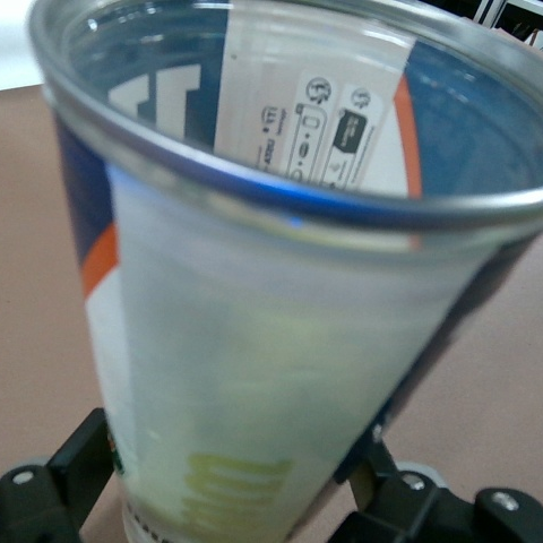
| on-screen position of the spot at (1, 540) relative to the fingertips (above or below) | below |
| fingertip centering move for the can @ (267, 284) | 0.5 inches to the right, 2.7 inches up |
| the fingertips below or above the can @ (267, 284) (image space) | below |
